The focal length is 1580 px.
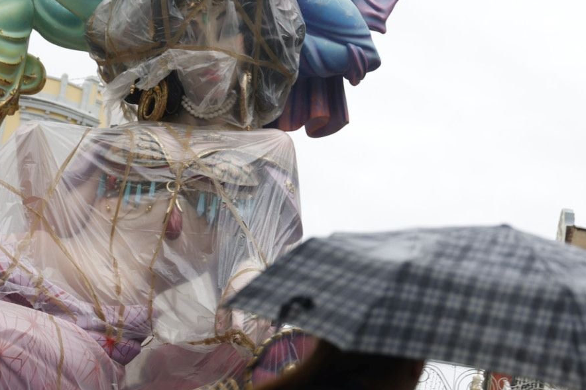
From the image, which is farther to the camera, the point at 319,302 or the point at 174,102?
the point at 174,102

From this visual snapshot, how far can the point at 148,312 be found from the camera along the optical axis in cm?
663

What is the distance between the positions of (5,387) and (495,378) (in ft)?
43.3

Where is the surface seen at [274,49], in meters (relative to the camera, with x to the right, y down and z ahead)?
(-0.08, -0.68, 7.33)

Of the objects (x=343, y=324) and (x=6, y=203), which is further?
(x=6, y=203)

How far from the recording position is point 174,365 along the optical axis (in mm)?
6634

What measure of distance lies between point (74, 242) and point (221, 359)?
0.84 metres

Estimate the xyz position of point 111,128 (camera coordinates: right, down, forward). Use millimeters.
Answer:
(-834, -305, 7230)

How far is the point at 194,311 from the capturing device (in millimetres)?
6612

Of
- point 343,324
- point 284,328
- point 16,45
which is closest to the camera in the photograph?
point 343,324

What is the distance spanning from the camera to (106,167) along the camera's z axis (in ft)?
23.0

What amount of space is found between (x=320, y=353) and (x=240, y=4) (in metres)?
4.08

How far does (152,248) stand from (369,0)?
2.51 m

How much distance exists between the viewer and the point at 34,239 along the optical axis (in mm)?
6781

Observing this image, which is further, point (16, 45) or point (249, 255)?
point (16, 45)

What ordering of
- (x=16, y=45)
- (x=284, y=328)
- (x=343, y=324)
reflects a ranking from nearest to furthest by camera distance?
(x=343, y=324), (x=284, y=328), (x=16, y=45)

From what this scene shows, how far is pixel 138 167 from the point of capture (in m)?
6.95

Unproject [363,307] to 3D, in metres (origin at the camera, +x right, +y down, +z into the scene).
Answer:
(0.14, 0.23, 3.27)

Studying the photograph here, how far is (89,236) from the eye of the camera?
686cm

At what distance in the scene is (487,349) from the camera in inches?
130

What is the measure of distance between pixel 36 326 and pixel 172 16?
173 centimetres

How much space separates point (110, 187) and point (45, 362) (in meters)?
1.11

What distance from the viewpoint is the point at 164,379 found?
6.62 metres
